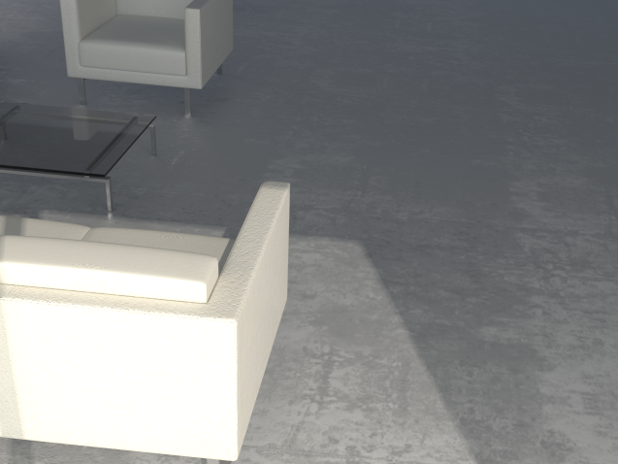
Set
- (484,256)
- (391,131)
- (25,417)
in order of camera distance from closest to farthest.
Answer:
(25,417) < (484,256) < (391,131)

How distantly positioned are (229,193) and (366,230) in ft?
2.27

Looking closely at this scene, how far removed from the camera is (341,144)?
459 centimetres

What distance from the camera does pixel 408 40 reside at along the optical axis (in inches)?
255

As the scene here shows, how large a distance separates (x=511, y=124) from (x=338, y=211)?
1602 millimetres

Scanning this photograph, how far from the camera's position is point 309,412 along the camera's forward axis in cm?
266

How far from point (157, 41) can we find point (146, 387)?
300 centimetres

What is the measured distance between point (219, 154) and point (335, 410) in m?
2.04

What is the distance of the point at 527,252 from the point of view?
3.60 meters

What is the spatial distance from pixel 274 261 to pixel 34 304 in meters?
0.71

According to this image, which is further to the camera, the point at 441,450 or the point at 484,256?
the point at 484,256

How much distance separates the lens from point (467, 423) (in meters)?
2.62

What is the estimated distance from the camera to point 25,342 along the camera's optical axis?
215 cm

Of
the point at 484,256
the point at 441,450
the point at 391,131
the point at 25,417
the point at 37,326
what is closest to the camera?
the point at 37,326

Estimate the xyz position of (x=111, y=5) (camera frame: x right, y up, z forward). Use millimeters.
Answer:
(-1153, 1327, 5175)

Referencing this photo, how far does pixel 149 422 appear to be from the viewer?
222 cm

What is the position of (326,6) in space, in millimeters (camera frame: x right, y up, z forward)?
(151, 1900, 7282)

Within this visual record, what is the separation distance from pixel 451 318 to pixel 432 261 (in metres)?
0.42

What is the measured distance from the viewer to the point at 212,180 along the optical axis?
163 inches

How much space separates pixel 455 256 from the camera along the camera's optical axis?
3551 mm

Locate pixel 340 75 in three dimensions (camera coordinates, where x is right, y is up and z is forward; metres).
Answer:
(0.21, 1.02, 5.64)

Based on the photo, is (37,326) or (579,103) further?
(579,103)

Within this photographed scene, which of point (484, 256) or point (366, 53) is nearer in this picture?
point (484, 256)
